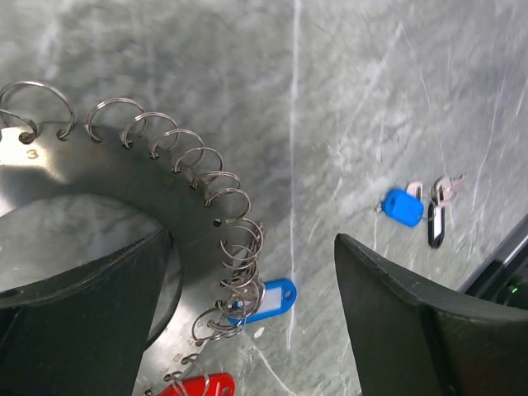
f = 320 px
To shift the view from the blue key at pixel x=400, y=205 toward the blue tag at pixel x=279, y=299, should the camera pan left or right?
Left.
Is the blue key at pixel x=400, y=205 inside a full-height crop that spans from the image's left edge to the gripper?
No.
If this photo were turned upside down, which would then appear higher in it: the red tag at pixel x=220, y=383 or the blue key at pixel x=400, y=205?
The red tag.
